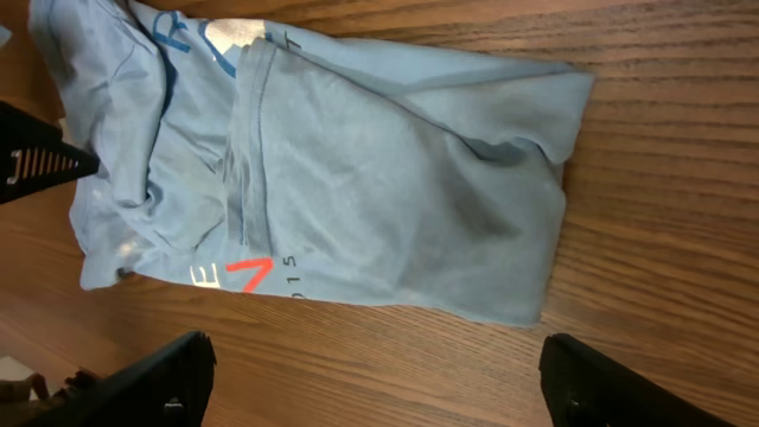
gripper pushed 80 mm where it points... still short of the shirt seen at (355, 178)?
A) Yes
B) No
A
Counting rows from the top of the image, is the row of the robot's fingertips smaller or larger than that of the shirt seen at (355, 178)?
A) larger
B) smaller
A
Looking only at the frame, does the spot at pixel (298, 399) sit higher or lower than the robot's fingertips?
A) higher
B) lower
B
